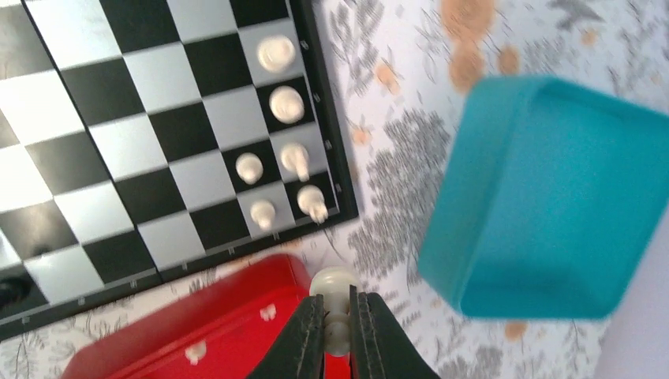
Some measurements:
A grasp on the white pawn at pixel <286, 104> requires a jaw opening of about 1.9 cm.
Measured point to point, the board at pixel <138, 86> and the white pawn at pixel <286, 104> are 8.3 cm apart.
